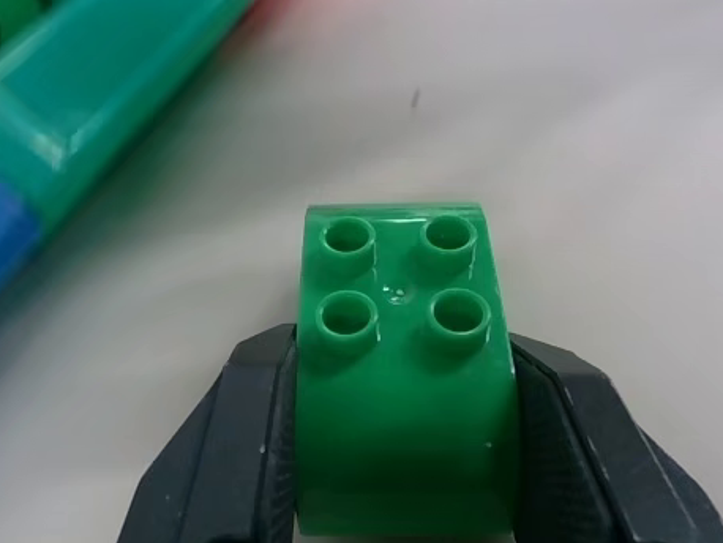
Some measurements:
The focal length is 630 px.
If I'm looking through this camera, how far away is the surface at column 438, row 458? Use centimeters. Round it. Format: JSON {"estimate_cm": 8}
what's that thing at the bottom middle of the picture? it's a green toy building block with four hollow studs on it.
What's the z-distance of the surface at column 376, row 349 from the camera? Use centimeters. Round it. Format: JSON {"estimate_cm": 9}
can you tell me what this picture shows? a dark gripper is holding a green toy block over a pale surface, with a blurry green and blue object in the top left.
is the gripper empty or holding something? holding something
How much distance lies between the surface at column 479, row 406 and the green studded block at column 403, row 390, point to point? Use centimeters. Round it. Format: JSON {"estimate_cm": 1}
